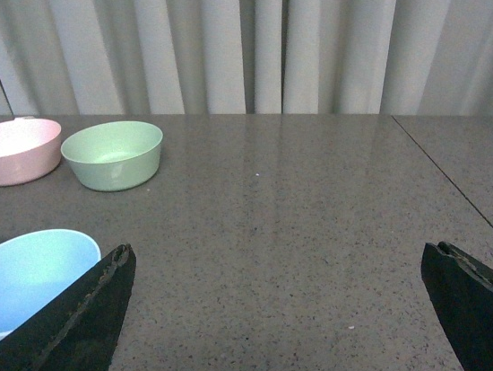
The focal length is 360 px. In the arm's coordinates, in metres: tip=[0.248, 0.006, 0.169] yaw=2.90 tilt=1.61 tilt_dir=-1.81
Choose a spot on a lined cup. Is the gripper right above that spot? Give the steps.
Lined cup: at (20, 284)
Spot straight below the gripper: below the image
Gap right in the image ~ -0.154 m
Gap up in the image ~ 0.090 m
Image right, in the arm's axes = (cos(yaw), sin(yaw)) = (cos(2.90), sin(2.90)) = (-0.971, 0.239)
Image up, in the arm's axes = (-sin(yaw), cos(yaw)) = (-0.239, -0.971)
Move = gap right * image right + gap up * image up = -0.154 * (-0.971, 0.239) + 0.090 * (-0.239, -0.971) = (0.128, -0.124) m
Goal = tip + move = (0.248, 0.006) + (0.128, -0.124) = (0.376, -0.118) m
Distance to move = sqrt(0.128**2 + (-0.124)**2) = 0.178 m
Lined up (within 0.02 m)? 0.178 >= 0.02, so no
